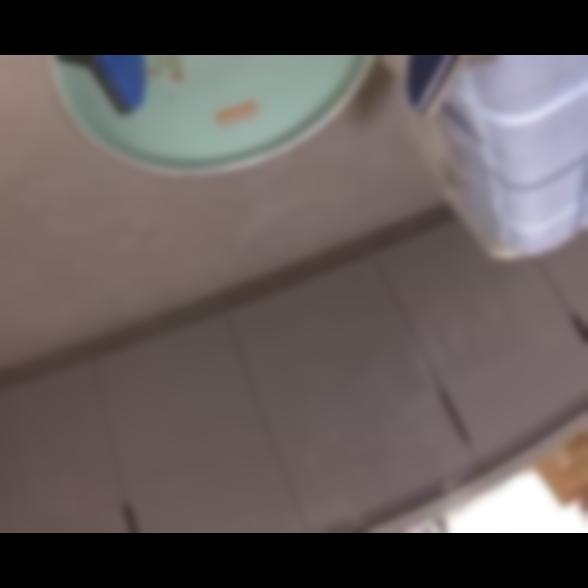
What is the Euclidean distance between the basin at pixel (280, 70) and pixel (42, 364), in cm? 121.9
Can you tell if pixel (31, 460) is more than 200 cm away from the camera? No
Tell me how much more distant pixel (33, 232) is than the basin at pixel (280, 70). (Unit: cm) 49.1
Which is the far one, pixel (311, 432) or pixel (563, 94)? pixel (311, 432)
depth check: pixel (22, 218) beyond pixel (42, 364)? No
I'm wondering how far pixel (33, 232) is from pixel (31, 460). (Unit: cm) 69.0
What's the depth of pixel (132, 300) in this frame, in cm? 118.2
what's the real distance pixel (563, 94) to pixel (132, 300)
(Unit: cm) 111.9
